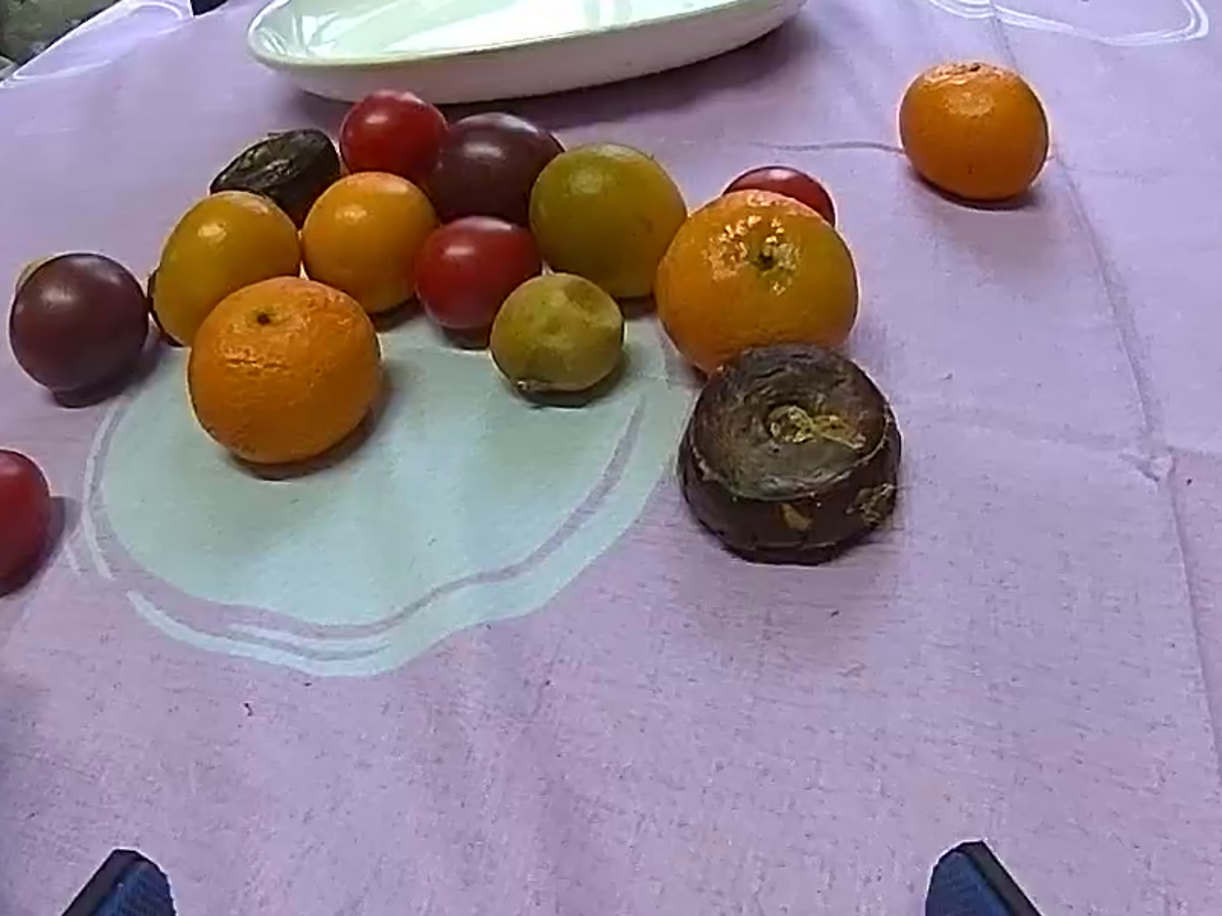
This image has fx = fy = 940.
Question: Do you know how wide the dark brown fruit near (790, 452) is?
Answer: Probably around 1.6 in.

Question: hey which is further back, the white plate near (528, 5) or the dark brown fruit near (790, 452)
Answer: It would be the white plate.

